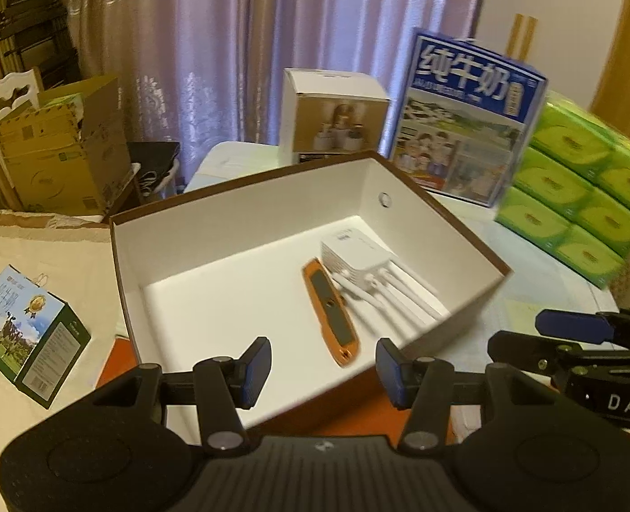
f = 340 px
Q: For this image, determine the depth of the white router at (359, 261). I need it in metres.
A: 0.381
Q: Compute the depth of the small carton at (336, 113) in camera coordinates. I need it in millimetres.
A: 415
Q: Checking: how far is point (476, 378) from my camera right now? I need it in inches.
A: 3.4
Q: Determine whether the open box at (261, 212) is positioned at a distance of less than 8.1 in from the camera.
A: No
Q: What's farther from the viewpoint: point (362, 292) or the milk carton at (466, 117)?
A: milk carton at (466, 117)
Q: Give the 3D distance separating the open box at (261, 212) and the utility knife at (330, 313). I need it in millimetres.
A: 149
